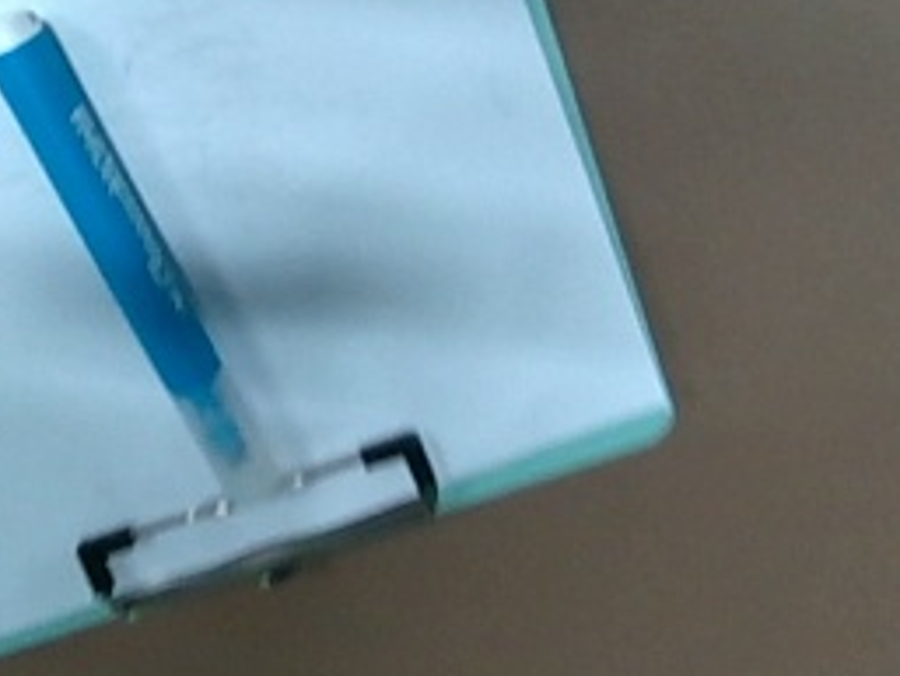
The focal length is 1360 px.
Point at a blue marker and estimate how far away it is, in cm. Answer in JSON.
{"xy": [26, 61], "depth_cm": 29.9}
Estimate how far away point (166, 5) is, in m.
0.31
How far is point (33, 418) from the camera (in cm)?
34.6
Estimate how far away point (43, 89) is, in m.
0.30
